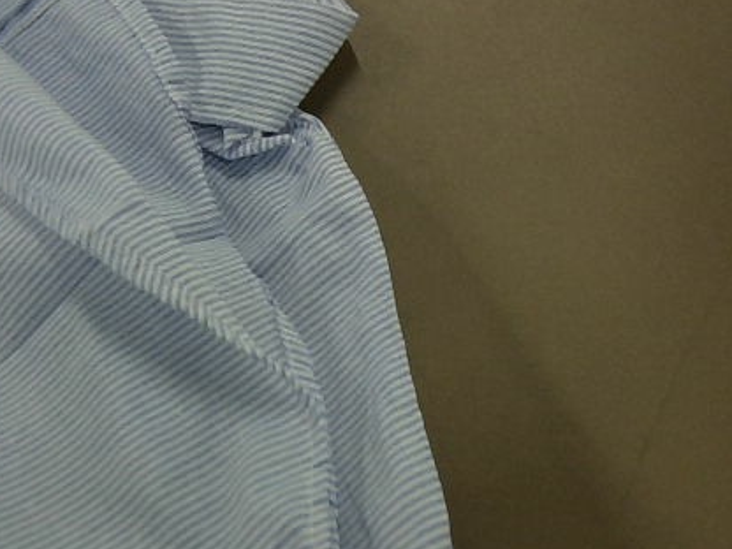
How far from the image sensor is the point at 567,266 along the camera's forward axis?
0.24 metres

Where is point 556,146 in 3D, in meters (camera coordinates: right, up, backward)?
(0.058, 0.039, -0.255)

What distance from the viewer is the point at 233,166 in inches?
9.30

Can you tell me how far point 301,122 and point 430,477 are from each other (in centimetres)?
11.2

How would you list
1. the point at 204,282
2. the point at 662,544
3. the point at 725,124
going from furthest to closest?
the point at 725,124 > the point at 662,544 > the point at 204,282

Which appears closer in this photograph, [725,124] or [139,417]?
[139,417]

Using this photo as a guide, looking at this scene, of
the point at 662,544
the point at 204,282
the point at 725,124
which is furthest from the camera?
the point at 725,124

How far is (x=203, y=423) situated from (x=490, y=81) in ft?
0.46

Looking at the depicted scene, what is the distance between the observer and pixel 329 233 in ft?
0.73

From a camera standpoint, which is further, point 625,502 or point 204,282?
point 625,502

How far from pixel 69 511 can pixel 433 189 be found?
0.14m

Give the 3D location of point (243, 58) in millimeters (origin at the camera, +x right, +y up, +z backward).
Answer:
(-36, 63, -236)

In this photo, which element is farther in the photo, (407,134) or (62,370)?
(407,134)

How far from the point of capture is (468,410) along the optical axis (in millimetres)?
236

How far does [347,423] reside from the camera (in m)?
0.20

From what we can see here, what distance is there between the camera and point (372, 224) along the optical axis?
0.22 meters

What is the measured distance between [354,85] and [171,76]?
61mm

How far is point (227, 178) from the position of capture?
0.772ft

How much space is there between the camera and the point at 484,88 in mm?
262

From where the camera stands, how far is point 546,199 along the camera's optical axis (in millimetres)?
250

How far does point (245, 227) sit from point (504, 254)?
78 mm

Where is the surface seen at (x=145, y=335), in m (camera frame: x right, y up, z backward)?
(-0.059, -0.016, -0.212)

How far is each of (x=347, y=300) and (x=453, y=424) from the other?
0.05 meters
